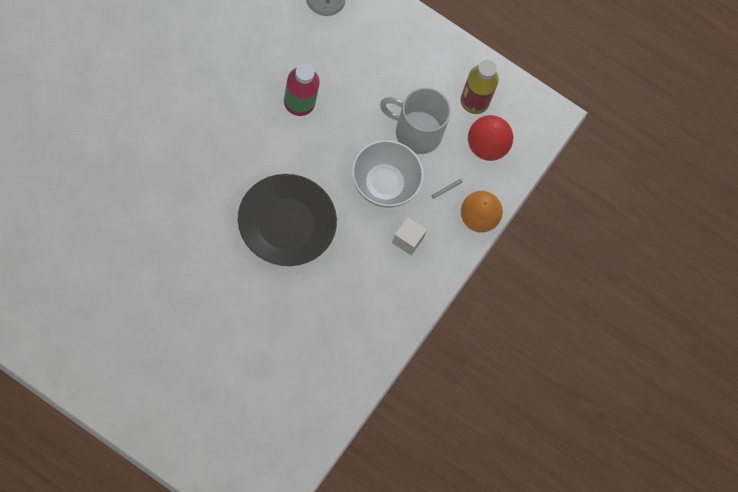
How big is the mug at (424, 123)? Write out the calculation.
Real size ≈ 9.9 cm
Edge pixels: (408, 94), (437, 147)
Size in pixels = √((437 - 408)² + (147 - 94)²) = 60 px
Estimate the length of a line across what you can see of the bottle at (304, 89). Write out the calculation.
Real size ≈ 5.0 cm
Edge pixels: (286, 86), (316, 92)
Size in pixels = √((316 - 286)² + (92 - 86)²) = 31 px
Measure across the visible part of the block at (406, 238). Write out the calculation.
Real size ≈ 4.9 cm
Edge pixels: (400, 248), (417, 223)
Size in pixels = √((417 - 400)² + (248 - 223)²) = 30 px
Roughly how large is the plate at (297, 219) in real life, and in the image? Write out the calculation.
Real size ≈ 15.9 cm
Edge pixels: (237, 219), (336, 219)
Size in pixels = 336 - 237 = 99 px
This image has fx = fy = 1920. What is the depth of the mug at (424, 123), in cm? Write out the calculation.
Depth = focal length × real size / size in pixels = 1920 × 9.9 / 60 = 316.8 cm
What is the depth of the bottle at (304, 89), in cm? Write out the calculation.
Depth = focal length × real size / size in pixels = 1920 × 5.0 / 31 = 309.7 cm
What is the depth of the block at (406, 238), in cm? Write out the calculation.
Depth = focal length × real size / size in pixels = 1920 × 4.9 / 30 = 313.6 cm
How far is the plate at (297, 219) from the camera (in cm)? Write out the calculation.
Depth = focal length × real size / size in pixels = 1920 × 15.9 / 99 = 308.4 cm
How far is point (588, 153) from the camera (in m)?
4.277
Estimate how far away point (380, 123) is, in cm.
319.5
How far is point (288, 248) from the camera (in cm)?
309.3
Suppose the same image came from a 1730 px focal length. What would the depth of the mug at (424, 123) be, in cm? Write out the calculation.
Depth = focal length × real size / size in pixels = 1730 × 9.9 / 60 = 285.4 cm
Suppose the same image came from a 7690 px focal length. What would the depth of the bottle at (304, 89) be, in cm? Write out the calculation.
Depth = focal length × real size / size in pixels = 7690 × 5.0 / 31 = 1240.3 cm
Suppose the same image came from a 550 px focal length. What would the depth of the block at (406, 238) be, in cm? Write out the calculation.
Depth = focal length × real size / size in pixels = 550 × 4.9 / 30 = 89.8 cm
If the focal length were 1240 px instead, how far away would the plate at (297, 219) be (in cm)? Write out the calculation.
Depth = focal length × real size / size in pixels = 1240 × 15.9 / 99 = 199.2 cm
